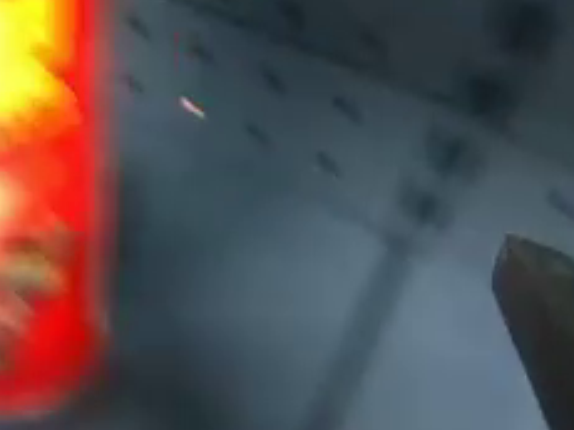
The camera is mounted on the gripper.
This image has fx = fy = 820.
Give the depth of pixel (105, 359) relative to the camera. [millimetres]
247 mm.
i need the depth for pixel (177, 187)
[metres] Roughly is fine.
0.28 m.
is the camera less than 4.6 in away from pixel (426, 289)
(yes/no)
No.
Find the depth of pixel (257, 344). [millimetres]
261 mm.
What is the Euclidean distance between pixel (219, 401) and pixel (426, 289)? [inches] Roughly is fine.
3 in.
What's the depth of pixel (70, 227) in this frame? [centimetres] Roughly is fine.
19 cm.
